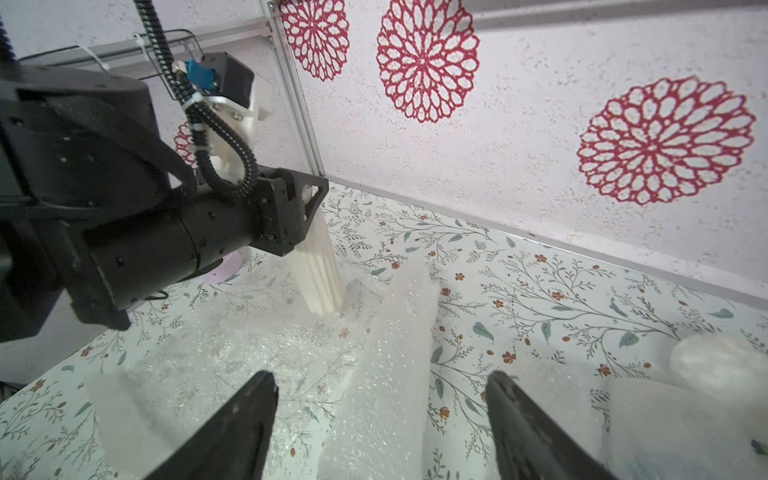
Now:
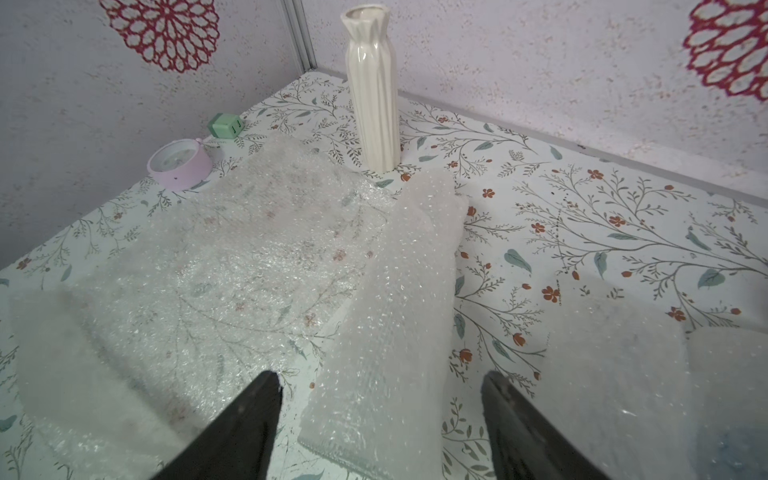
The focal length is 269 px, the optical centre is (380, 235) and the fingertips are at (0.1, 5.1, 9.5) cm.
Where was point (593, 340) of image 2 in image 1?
[539, 394]
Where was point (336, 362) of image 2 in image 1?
[343, 414]
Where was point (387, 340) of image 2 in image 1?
[379, 396]
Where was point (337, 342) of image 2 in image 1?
[343, 404]
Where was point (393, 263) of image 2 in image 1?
[384, 338]
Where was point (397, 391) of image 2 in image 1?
[386, 432]
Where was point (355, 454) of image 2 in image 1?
[357, 477]
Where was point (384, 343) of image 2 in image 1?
[377, 398]
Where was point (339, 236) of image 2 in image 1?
[344, 317]
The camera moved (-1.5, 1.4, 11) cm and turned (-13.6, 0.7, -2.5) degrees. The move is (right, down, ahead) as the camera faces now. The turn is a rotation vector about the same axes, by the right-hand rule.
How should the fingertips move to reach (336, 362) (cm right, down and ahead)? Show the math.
Same point in image 1: (343, 414)
Lens distortion: small, but non-square pixels can throw off triangulation
Estimated depth ≈ 19.2 cm
Right of the camera ≈ -3.2 cm
Down from the camera ≈ 8.5 cm
Offset = (right, down, depth) - fingertips = (-3.2, 8.5, 19.2) - (0.1, 5.1, 9.5) = (-3.3, 3.4, 9.7) cm
Between the fingers? no
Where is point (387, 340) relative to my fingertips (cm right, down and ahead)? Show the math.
Same point in image 1: (379, 396)
Lens distortion: small, but non-square pixels can throw off triangulation
Estimated depth ≈ 19.4 cm
Right of the camera ≈ 0.5 cm
Down from the camera ≈ 7.1 cm
Offset = (right, down, depth) - fingertips = (0.5, 7.1, 19.4) - (0.1, 5.1, 9.5) = (0.4, 2.0, 9.9) cm
Between the fingers? no
